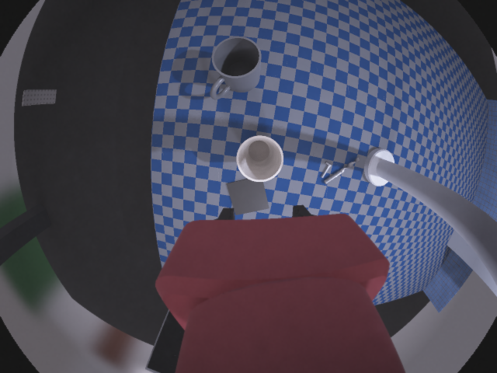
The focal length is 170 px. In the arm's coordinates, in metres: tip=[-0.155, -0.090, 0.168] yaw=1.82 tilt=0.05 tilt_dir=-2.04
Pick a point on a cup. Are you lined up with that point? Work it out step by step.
Cup: at (259, 158)
Going straight down, the gripper lands at: (259, 162)
Error right in the image ≈ 0.001 m
Error up in the image ≈ 0.006 m
Image right, in the arm's axes = (cos(yaw), sin(yaw)) = (cos(1.82), sin(1.82)) = (-0.247, 0.969)
Image up, in the arm's axes = (-sin(yaw), cos(yaw)) = (-0.969, -0.247)
Move = error right × image right + error up × image up = 0.001 × (-0.247, 0.969) + 0.006 × (-0.969, -0.247) = (-0.006, -0.001) m
Goal = tip + move = (-0.155, -0.090) + (-0.006, -0.001) = (-0.161, -0.091) m
Distance to move = √((-0.006)² + (-0.001)²) = 0.006 m
Lined up (within 0.02 m)? 0.006 < 0.02, so yes
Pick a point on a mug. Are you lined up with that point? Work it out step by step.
Mug: at (236, 63)
Going straight down, the gripper lands at: (259, 162)
Error right in the image ≈ -0.037 m
Error up in the image ≈ 0.206 m
Image right, in the arm's axes = (cos(yaw), sin(yaw)) = (cos(1.82), sin(1.82)) = (-0.247, 0.969)
Image up, in the arm's axes = (-sin(yaw), cos(yaw)) = (-0.969, -0.247)
Move = error right × image right + error up × image up = -0.037 × (-0.247, 0.969) + 0.206 × (-0.969, -0.247) = (-0.190, -0.087) m
Goal = tip + move = (-0.155, -0.090) + (-0.190, -0.087) = (-0.345, -0.177) m
Distance to move = √((-0.190)² + (-0.087)²) = 0.209 m
Lined up (within 0.02 m)? 0.209 ≥ 0.02, so no
